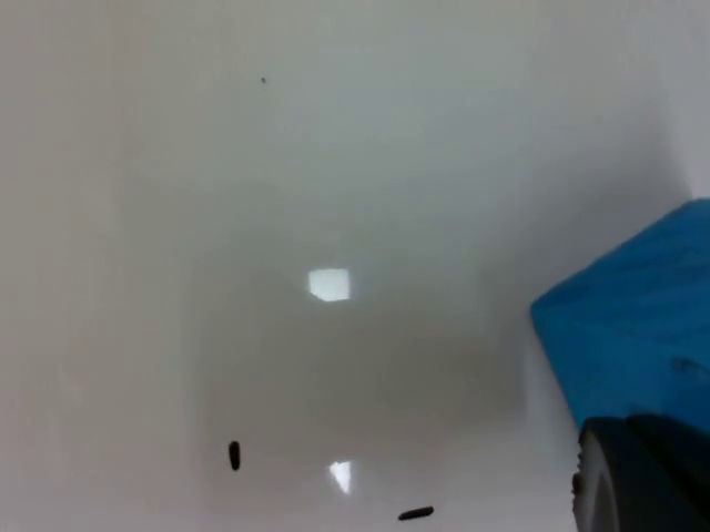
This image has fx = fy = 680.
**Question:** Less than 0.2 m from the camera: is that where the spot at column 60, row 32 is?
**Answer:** Yes.

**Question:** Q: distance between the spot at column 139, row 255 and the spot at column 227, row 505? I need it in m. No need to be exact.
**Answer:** 0.05 m.

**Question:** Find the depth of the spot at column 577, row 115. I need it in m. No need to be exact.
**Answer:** 0.15 m.

